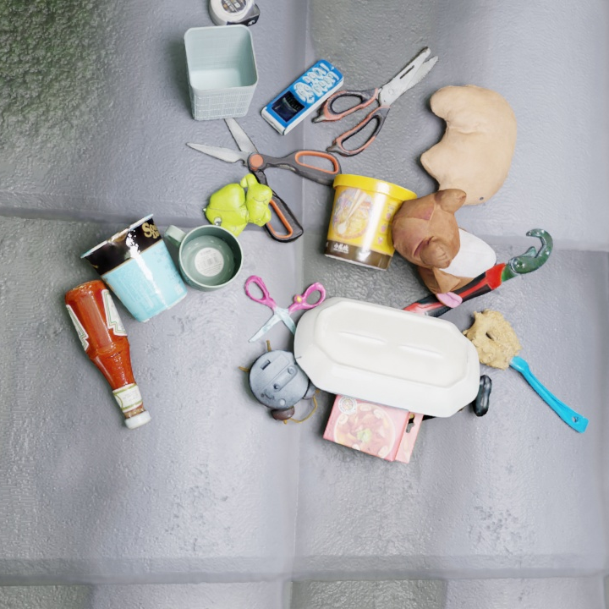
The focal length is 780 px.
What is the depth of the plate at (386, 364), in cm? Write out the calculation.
Edge pixels: (294, 333), (480, 377)
Actual span parallel to the image plane ≈ 26.4 cm
Span in pixels = sqrt((480 - 294)^2 + (377 - 333)^2) = 191 px
Depth = focal length * actual span / span in pixels = 780 * 26.4 / 191 = 107.8 cm
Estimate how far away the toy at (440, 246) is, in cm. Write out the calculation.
Edge pixels: (418, 198), (458, 289)
Actual span parallel to the image plane ≈ 13.8 cm
Span in pixels = sqrt((458 - 418)^2 + (289 - 198)^2) = 99 px
Depth = focal length * actual span / span in pixels = 780 * 13.8 / 99 = 108.7 cm
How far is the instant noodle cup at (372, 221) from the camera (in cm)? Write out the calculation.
Edge pixels: (379, 179), (356, 265)
Actual span parallel to the image plane ≈ 12.5 cm
Span in pixels = sqrt((379 - 356)^2 + (265 - 179)^2) = 89 px
Depth = focal length * actual span / span in pixels = 780 * 12.5 / 89 = 109.6 cm
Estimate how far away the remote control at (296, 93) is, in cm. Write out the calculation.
Edge pixels: (270, 125), (336, 67)
Actual span parallel to the image plane ≈ 12.7 cm
Span in pixels = sqrt((336 - 270)^2 + (125 - 67)^2) = 88 px
Depth = focal length * actual span / span in pixels = 780 * 12.7 / 88 = 112.6 cm
